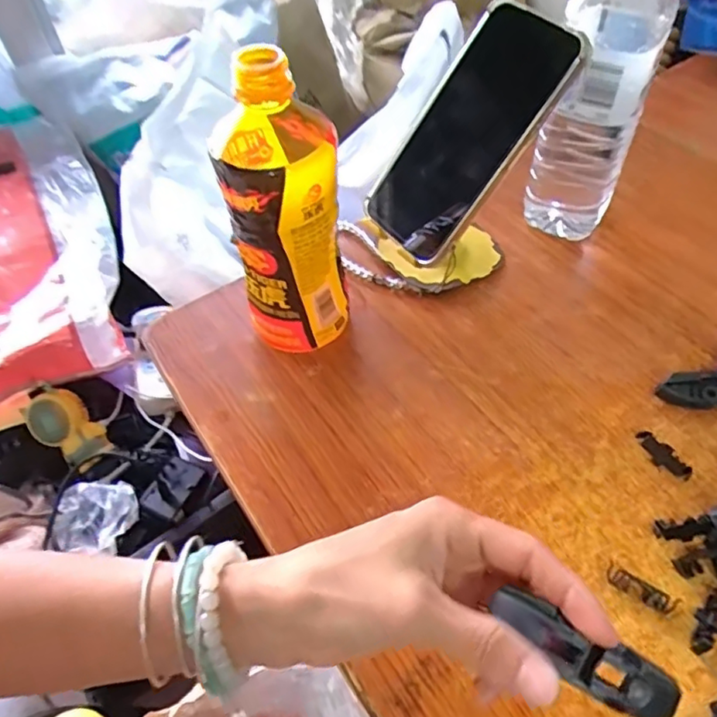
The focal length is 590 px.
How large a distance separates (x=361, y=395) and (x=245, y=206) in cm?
14.4

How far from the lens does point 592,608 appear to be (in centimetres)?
22.1

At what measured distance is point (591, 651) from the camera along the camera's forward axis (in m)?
0.216

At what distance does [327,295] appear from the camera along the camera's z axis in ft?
1.291

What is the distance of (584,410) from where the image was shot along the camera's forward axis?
1.253 ft

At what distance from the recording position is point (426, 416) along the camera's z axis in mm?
385

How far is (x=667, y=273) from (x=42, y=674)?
0.474 metres

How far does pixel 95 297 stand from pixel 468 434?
0.547m

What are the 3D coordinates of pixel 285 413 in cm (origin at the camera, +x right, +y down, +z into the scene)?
(-4.8, 3.7, 39.3)

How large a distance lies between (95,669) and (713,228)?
519mm

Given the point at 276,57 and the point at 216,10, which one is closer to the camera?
the point at 276,57

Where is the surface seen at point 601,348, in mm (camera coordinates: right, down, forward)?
(169, -7, 413)

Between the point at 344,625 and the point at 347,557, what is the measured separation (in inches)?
0.94

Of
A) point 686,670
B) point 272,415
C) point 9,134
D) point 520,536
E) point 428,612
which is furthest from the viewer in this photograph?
point 9,134

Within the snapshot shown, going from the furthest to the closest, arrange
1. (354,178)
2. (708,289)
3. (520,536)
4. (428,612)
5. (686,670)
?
1. (354,178)
2. (708,289)
3. (686,670)
4. (520,536)
5. (428,612)

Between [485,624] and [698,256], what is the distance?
37.6 centimetres

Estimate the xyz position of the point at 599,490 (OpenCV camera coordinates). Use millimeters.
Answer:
(142, 78, 348)

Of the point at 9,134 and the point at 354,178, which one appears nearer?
the point at 354,178

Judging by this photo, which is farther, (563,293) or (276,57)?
(563,293)

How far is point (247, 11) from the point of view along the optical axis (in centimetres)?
103.2

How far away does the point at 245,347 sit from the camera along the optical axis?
428mm

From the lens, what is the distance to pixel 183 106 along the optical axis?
0.721 metres

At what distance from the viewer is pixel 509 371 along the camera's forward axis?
0.404 m
